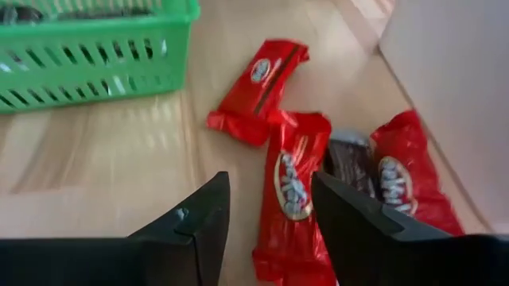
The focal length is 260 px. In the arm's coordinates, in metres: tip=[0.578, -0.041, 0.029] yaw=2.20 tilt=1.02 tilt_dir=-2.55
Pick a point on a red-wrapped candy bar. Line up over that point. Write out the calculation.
Red-wrapped candy bar: at (251, 100)
Going straight down, the gripper lands at: (273, 197)
Error right in the picture ≈ -0.010 m
Error up in the picture ≈ 0.057 m
Picture right, in the arm's axes = (cos(yaw), sin(yaw)) = (cos(2.20), sin(2.20)) = (-0.589, 0.808)
Picture up, in the arm's axes = (-sin(yaw), cos(yaw)) = (-0.808, -0.589)
Move = error right * picture right + error up * picture up = -0.010 * (-0.589, 0.808) + 0.057 * (-0.808, -0.589) = (-0.040, -0.042) m
Target = tip + move = (0.578, -0.041) + (-0.040, -0.042) = (0.538, -0.083) m
Distance to move = sqrt((-0.040)^2 + (-0.042)^2) = 0.058 m
Lined up before moving (within 0.02 m)? 0.058 >= 0.02, so no
